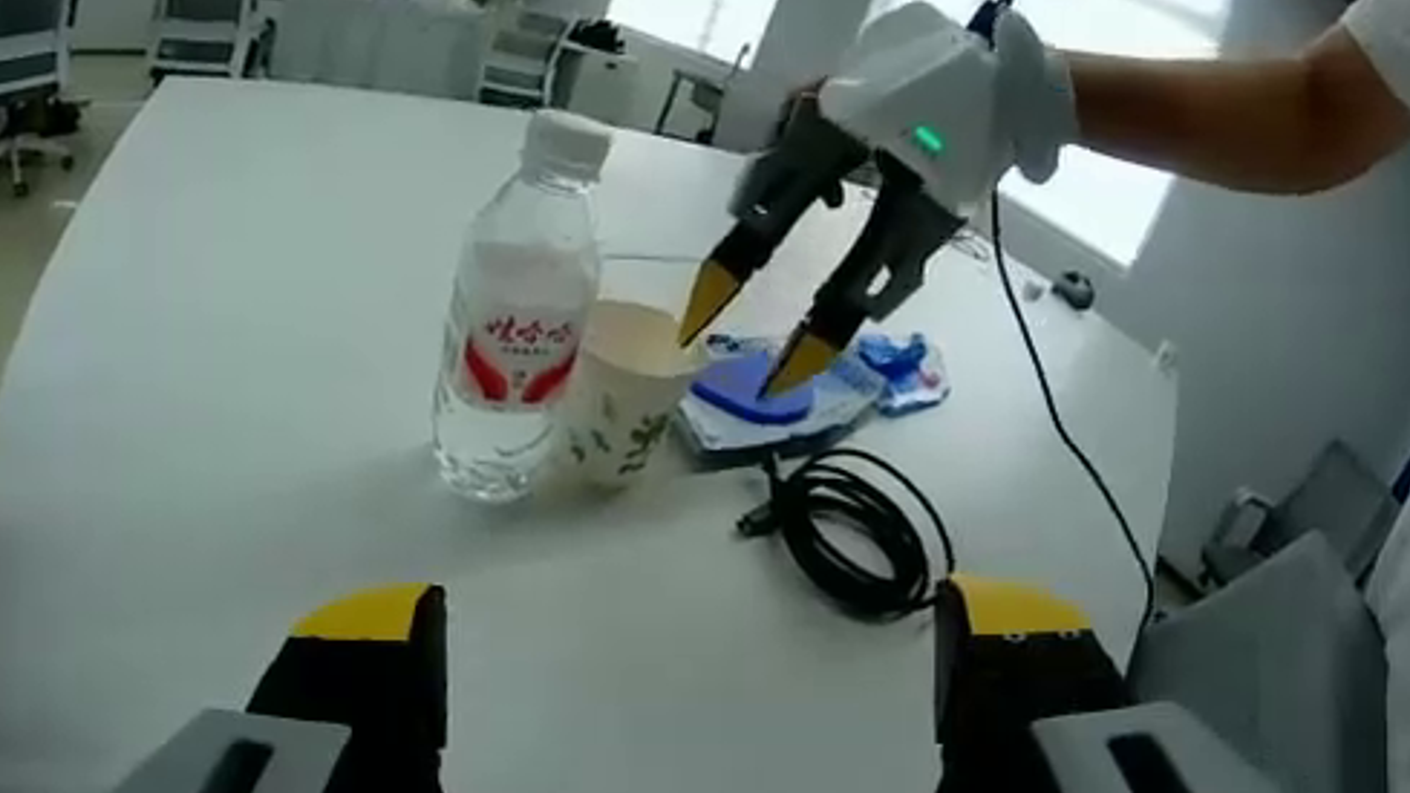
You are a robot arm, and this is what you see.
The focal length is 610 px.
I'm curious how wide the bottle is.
5.4 centimetres
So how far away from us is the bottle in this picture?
21.9 centimetres
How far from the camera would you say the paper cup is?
26.8 centimetres
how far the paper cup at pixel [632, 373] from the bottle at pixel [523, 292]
7.0 centimetres
